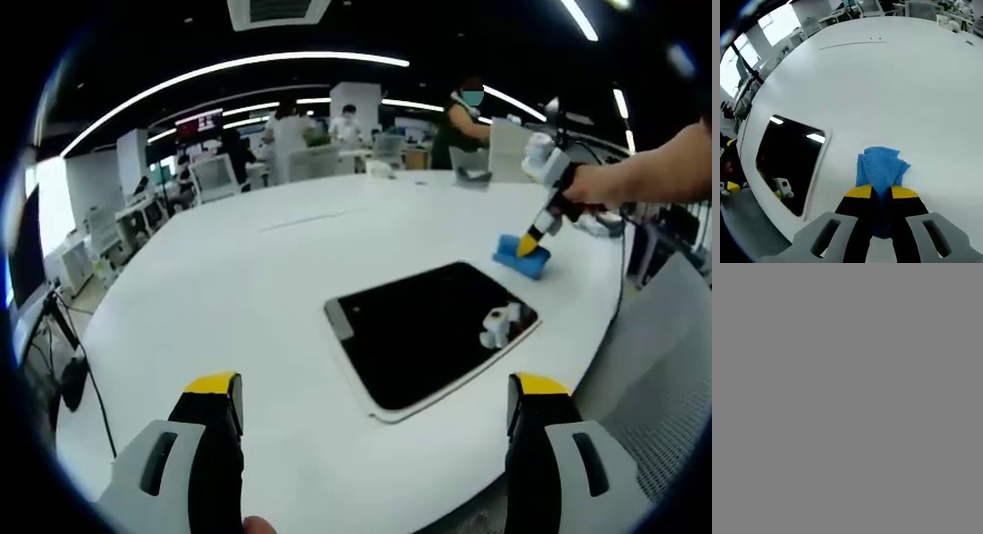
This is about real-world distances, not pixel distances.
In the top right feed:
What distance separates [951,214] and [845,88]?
0.28 metres

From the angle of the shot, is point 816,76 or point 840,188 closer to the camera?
point 840,188

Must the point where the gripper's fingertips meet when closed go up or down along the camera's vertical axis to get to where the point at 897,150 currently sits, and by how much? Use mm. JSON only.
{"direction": "up", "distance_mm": 34}

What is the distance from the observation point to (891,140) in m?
0.15

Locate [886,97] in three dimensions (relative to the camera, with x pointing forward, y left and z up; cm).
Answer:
(17.8, -5.6, 5.7)

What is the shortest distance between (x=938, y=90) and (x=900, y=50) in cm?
16.8

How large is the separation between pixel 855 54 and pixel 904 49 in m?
0.14

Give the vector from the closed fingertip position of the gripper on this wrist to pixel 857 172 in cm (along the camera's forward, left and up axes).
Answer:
(0.2, 3.2, 1.3)

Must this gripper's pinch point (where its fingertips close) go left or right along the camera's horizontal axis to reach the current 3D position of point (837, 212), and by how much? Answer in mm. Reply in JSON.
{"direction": "left", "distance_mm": 50}

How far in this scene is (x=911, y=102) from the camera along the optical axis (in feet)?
0.52

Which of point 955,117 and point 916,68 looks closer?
point 955,117

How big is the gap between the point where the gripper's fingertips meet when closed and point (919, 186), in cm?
4.4

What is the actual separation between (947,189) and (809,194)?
0.640ft

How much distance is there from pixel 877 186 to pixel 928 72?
0.745 feet

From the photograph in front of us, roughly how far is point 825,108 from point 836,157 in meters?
0.10

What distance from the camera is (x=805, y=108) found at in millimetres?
235

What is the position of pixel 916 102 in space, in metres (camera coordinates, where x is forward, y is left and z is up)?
(0.157, -0.100, 0.048)

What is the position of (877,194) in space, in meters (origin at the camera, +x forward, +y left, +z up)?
(0.091, -0.021, -0.057)

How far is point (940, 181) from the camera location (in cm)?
10.2

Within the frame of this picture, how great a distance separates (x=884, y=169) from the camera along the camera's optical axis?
10.0 cm

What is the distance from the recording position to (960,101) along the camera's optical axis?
0.13 metres

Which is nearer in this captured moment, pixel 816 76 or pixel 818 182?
pixel 818 182

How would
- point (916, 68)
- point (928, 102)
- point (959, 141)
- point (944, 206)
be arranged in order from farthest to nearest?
point (916, 68) → point (928, 102) → point (959, 141) → point (944, 206)

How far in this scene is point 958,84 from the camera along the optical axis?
141 millimetres

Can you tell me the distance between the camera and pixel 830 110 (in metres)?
0.20

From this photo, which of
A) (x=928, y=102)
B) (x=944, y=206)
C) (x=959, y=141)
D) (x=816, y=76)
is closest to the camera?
(x=944, y=206)

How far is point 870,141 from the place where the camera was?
0.16 meters
